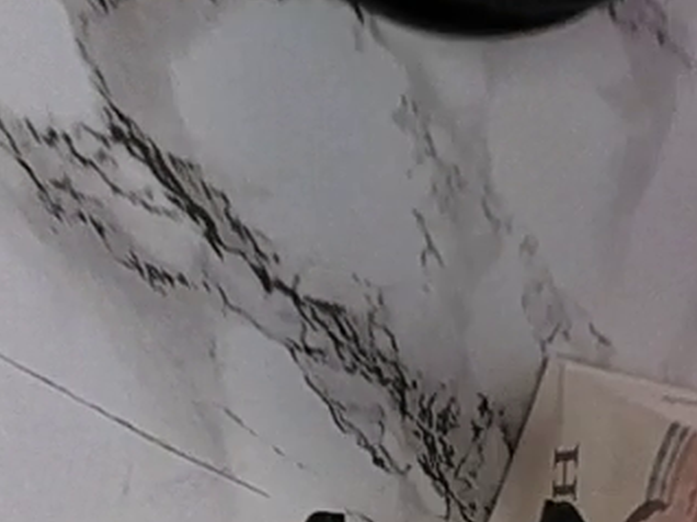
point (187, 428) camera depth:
14.9 cm
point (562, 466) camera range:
15.4 cm
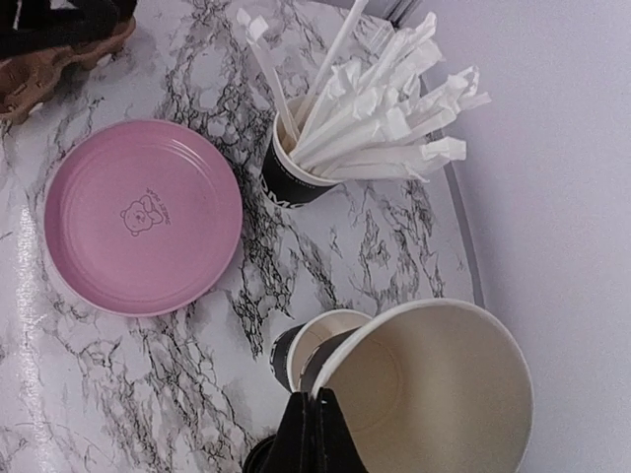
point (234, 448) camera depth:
28.4 cm
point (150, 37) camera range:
37.1 cm
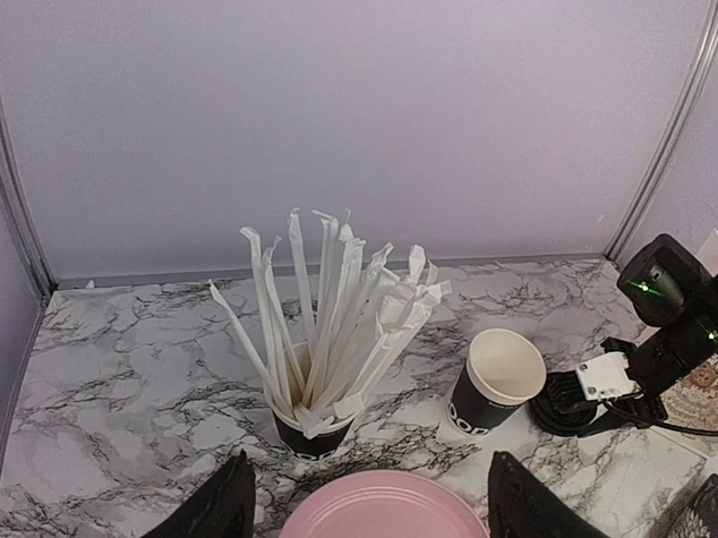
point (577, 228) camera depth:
73.6 cm
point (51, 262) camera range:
47.4 cm
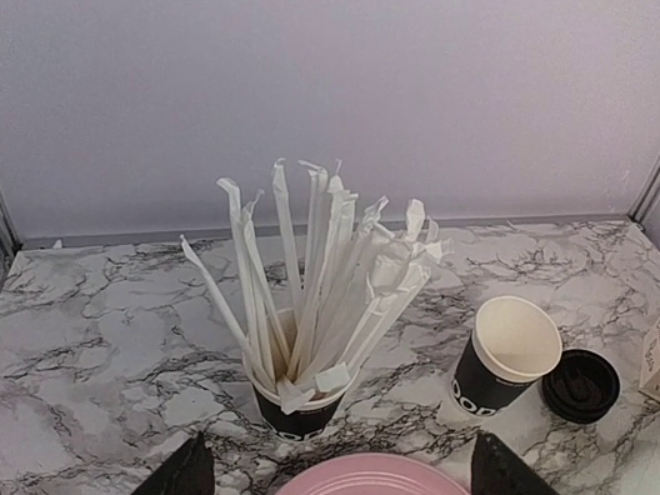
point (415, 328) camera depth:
47.6 cm
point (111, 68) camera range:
41.2 cm
